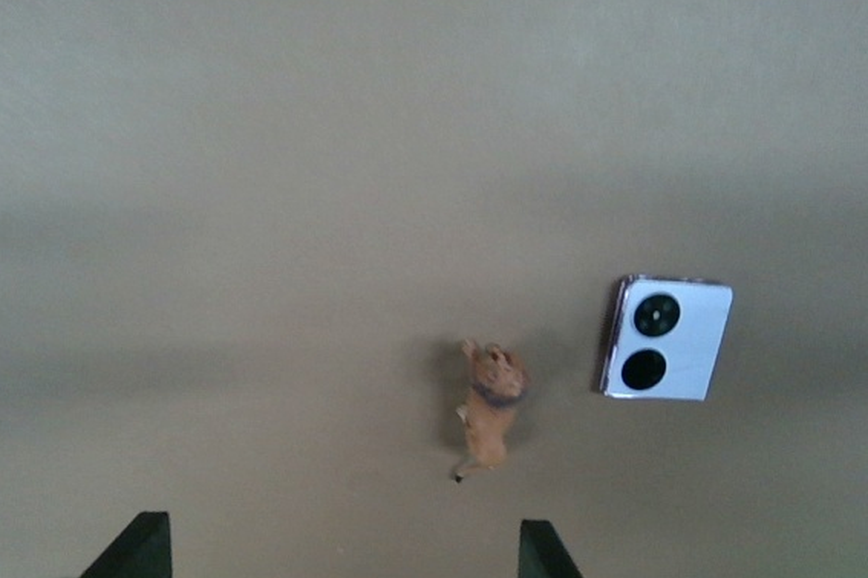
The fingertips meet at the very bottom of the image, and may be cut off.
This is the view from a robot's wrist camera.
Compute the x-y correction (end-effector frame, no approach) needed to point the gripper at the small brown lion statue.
7.7 centimetres to the right, then 1.9 centimetres up
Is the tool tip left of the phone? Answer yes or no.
yes
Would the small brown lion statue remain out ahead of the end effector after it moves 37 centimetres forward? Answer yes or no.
no
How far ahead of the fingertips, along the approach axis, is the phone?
24.3 centimetres
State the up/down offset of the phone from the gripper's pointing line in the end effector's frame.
4.6 centimetres up
